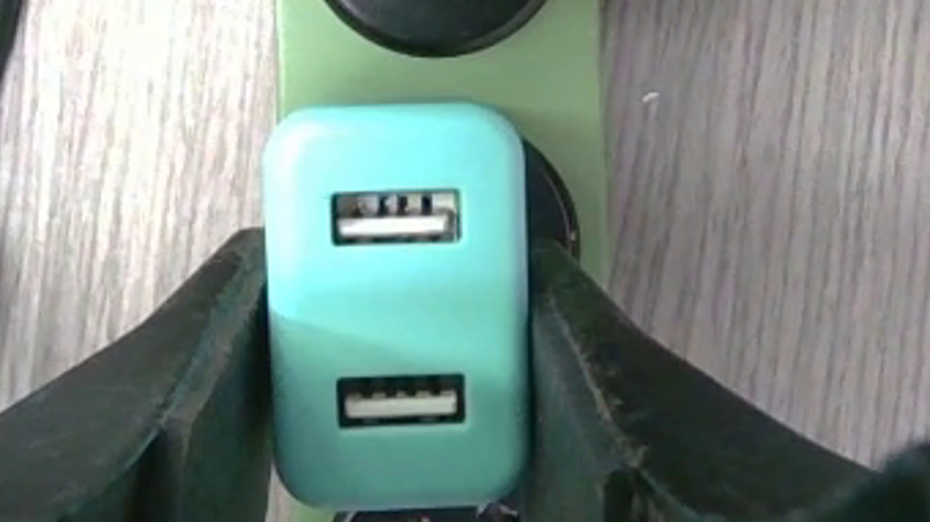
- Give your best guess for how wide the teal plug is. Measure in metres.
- Around 0.025m
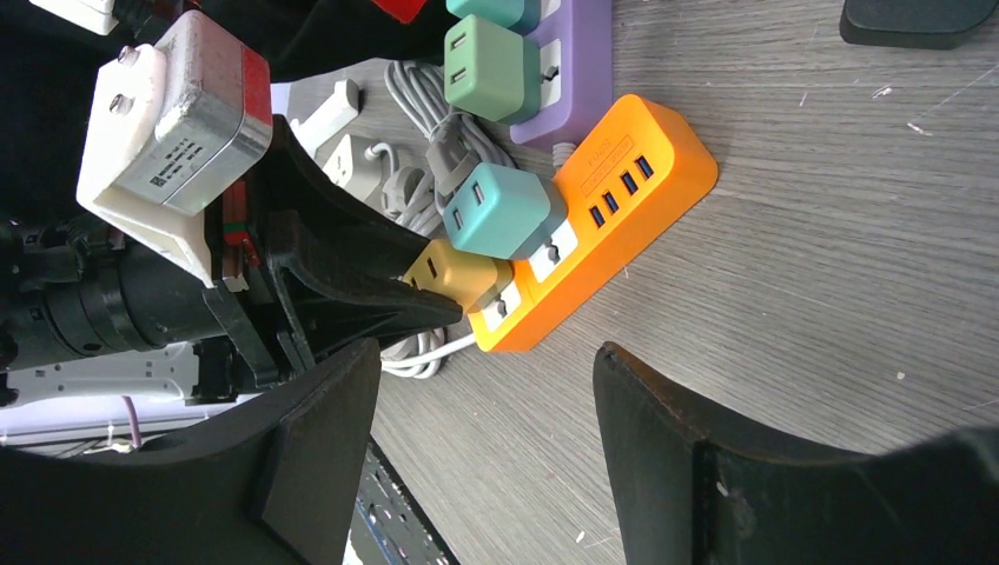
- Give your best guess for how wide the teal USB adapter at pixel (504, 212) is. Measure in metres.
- Around 0.053m
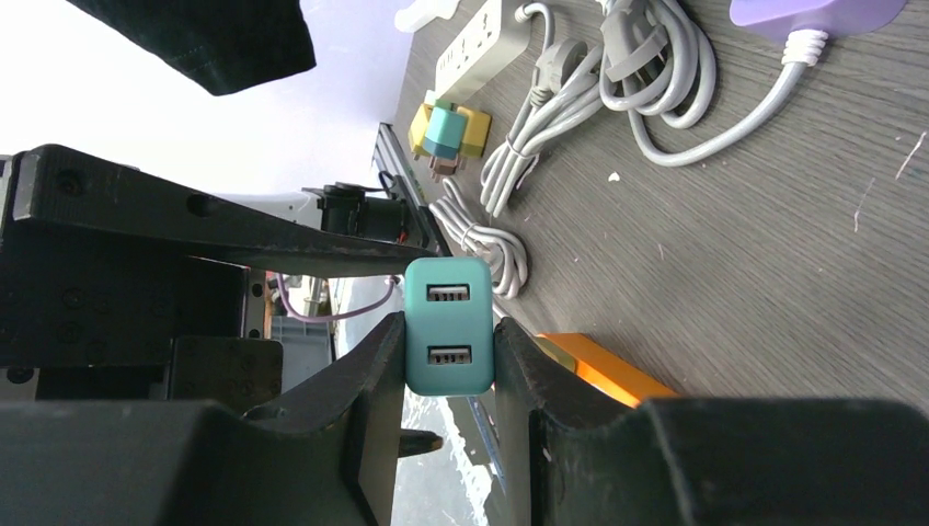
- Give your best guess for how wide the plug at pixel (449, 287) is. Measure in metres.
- Around 0.024m
